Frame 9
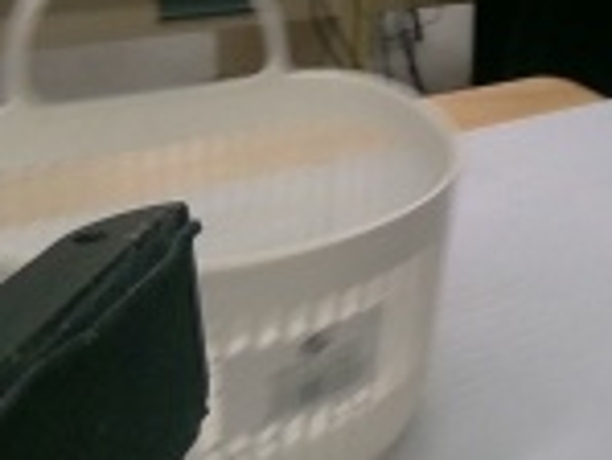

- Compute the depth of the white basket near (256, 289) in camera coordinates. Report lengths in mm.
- Approximately 235 millimeters.
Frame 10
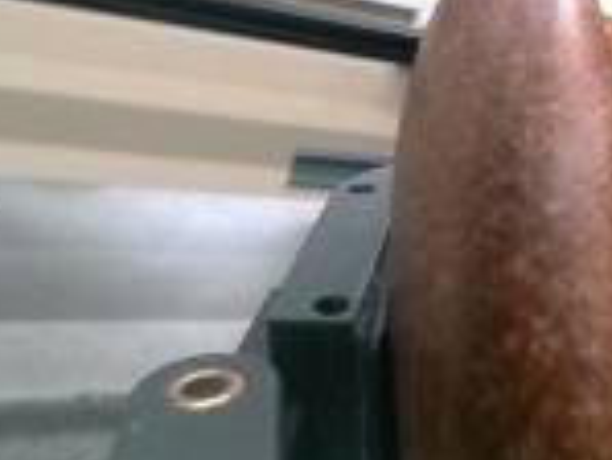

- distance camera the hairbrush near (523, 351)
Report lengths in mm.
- Approximately 64 millimeters.
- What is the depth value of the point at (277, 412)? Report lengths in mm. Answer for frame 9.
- Approximately 261 millimeters.
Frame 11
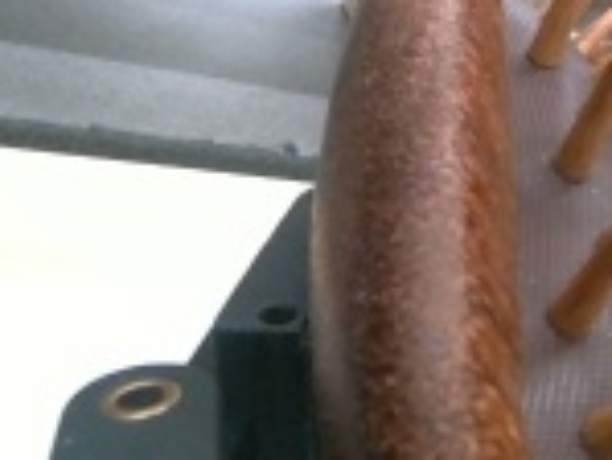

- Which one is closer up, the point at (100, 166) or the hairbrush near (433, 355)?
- The hairbrush near (433, 355).
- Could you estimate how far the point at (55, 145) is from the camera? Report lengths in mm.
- Approximately 1336 millimeters.
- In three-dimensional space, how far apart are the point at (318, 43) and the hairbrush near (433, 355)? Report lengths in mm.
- Approximately 1860 millimeters.
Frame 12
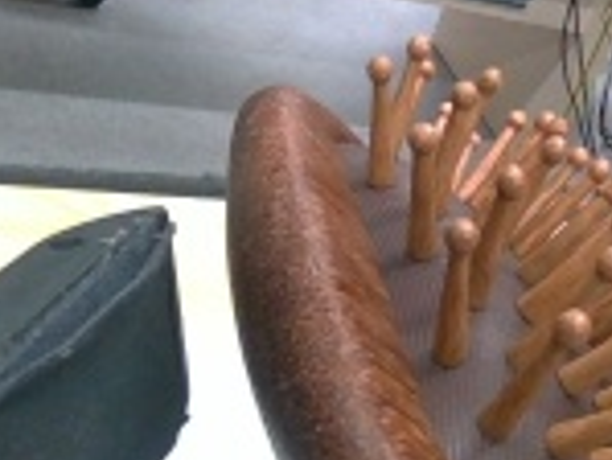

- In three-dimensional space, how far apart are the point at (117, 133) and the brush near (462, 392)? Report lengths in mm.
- Approximately 1445 millimeters.
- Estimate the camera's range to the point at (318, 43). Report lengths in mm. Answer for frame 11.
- Approximately 1874 millimeters.
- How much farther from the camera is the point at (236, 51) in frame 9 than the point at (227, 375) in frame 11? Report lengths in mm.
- 2078 millimeters.
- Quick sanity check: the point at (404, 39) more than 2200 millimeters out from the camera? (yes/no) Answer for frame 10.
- No.
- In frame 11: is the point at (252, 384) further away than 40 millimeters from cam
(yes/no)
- Yes.
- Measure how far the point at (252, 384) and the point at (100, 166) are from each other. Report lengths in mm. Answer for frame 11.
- Approximately 295 millimeters.
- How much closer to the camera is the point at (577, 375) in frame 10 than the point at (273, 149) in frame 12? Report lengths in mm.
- 34 millimeters.
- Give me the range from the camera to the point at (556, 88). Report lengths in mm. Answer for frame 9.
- Approximately 658 millimeters.
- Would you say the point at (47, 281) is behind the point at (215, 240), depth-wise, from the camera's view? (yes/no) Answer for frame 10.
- No.
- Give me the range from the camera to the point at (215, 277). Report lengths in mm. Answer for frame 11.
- Approximately 318 millimeters.
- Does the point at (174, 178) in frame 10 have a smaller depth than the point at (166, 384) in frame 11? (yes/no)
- No.
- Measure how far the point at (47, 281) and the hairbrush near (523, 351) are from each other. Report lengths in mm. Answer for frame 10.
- Approximately 1701 millimeters.
